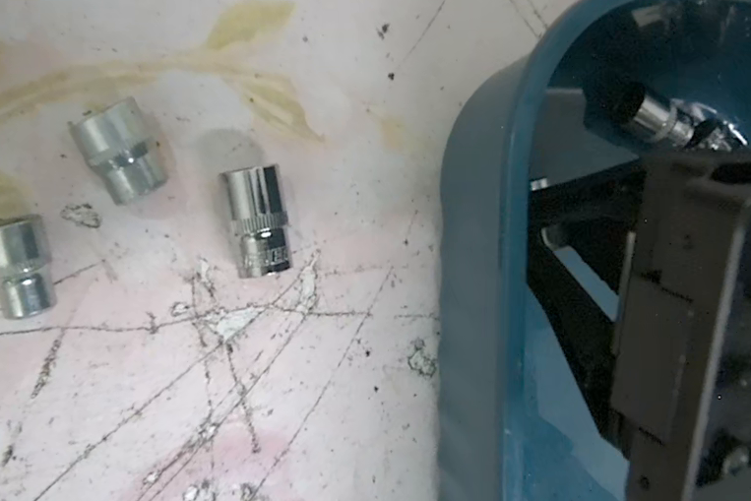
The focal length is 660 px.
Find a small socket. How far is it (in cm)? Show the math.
Location: (16, 253)
Opposite edges: (4, 219), (34, 314)
Size in pixels = √((34 - 4)² + (314 - 219)²) = 100 px
Real size ≈ 2.4 cm
Depth = focal length × real size / size in pixels = 660 × 2.4 / 100 = 15.8 cm
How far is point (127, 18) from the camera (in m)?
0.19
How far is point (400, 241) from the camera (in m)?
0.22
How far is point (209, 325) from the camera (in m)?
0.20
